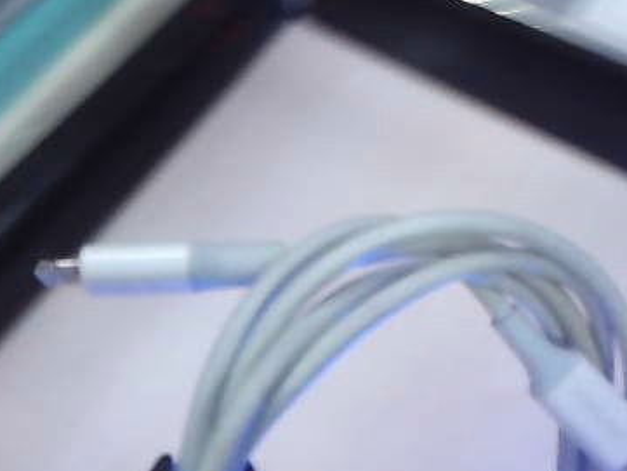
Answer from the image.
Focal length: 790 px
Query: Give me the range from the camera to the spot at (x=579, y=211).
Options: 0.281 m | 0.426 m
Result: 0.426 m
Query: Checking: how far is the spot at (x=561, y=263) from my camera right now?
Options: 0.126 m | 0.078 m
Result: 0.126 m
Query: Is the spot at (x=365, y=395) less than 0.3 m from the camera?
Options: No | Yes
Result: No
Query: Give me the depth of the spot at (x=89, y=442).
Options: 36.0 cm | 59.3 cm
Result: 36.0 cm
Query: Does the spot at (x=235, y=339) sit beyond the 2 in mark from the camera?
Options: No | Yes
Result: Yes
